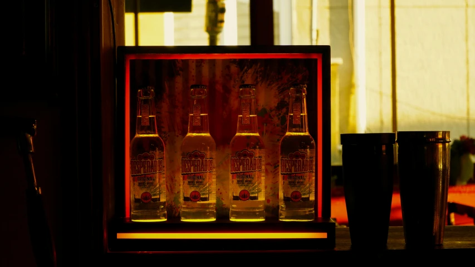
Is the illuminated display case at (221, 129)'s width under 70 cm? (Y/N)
Y.

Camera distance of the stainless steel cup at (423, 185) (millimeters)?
1090 mm.

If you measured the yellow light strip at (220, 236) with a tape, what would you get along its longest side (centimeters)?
34.1 cm.

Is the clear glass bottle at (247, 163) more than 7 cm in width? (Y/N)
N.

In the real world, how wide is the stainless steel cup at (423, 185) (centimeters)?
7.8 cm.

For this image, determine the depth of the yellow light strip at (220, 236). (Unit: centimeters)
110.4 cm.

